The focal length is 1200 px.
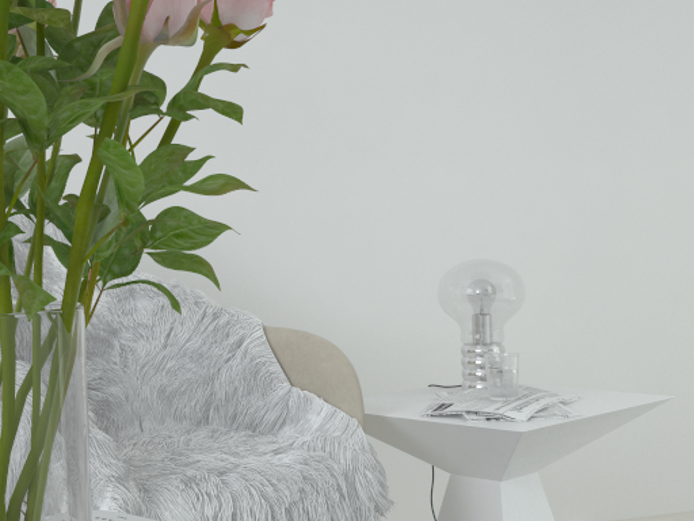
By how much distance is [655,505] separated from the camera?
3.59 meters

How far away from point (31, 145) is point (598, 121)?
10.1 ft

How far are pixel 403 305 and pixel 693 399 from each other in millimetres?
990

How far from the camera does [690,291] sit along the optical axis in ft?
11.9

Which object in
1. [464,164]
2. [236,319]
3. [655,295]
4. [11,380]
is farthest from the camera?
[655,295]

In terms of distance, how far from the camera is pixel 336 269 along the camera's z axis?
10.6 feet

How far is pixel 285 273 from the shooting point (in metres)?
3.17

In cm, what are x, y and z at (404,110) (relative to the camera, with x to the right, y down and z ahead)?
(16, -41, 329)

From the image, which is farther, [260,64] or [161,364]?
[260,64]

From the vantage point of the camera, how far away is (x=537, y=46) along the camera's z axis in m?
3.44

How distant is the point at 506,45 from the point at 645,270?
79 cm

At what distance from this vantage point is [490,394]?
7.52 feet

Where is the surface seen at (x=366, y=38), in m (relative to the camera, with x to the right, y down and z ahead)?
(0.05, -0.60, 3.25)

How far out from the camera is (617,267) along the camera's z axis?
11.6 feet

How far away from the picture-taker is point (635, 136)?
356cm

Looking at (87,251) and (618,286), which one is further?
(618,286)

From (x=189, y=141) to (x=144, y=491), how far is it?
1.39 metres

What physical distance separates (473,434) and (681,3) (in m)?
1.98

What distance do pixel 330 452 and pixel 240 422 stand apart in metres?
0.23

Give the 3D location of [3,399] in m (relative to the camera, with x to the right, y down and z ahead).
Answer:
(-0.17, 0.07, 0.57)

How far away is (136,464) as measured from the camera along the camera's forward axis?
1965 millimetres

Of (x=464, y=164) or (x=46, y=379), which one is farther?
(x=464, y=164)

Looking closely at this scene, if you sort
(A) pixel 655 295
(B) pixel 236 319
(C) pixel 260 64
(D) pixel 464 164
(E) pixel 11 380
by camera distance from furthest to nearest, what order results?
(A) pixel 655 295 > (D) pixel 464 164 > (C) pixel 260 64 > (B) pixel 236 319 > (E) pixel 11 380
